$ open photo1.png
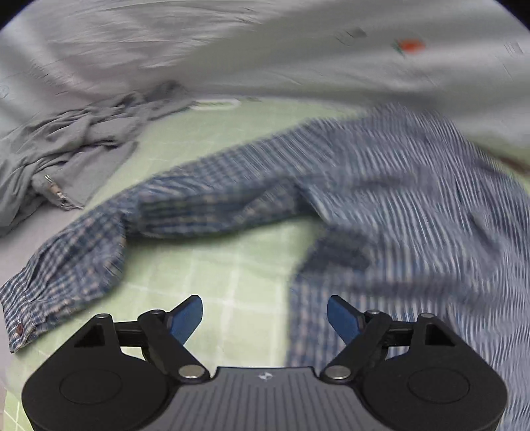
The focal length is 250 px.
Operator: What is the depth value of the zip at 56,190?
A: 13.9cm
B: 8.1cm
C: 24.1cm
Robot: C: 24.1cm
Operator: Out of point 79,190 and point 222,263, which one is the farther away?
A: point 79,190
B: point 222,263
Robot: A: point 79,190
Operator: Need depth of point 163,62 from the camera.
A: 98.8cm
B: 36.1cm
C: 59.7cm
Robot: B: 36.1cm
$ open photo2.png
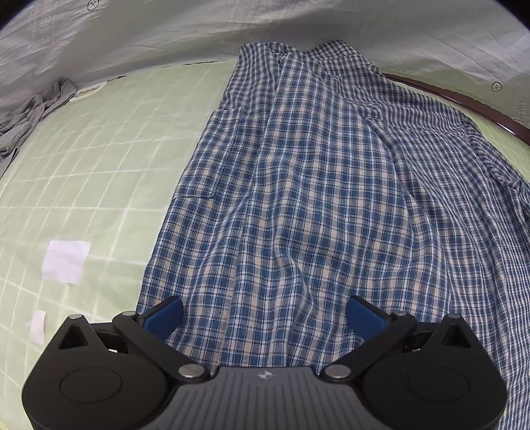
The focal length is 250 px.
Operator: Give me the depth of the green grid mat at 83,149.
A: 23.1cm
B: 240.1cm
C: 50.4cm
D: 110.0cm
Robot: A: 23.1cm
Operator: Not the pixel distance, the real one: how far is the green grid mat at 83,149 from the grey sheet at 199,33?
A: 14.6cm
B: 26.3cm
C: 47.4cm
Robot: B: 26.3cm
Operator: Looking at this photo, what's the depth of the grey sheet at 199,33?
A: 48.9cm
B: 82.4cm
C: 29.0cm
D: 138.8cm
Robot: C: 29.0cm
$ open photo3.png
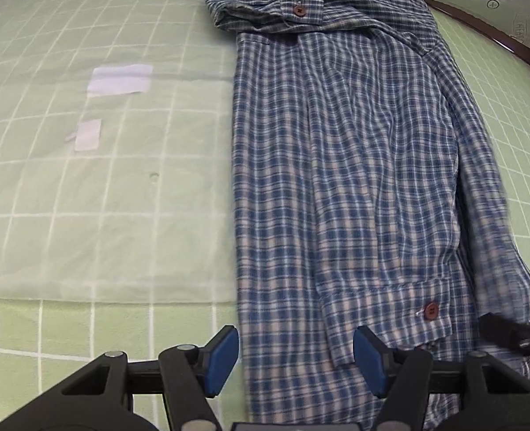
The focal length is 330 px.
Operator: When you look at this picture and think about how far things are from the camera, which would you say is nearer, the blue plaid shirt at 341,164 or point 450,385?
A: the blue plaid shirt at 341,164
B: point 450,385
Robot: B: point 450,385
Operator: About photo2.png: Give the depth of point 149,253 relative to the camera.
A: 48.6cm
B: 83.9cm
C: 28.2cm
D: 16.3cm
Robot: D: 16.3cm
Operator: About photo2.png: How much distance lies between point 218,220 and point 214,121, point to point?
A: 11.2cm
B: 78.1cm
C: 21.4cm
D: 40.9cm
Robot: A: 11.2cm
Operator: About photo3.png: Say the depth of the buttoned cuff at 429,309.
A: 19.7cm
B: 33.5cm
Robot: A: 19.7cm
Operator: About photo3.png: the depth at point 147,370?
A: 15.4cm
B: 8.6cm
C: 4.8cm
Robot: B: 8.6cm
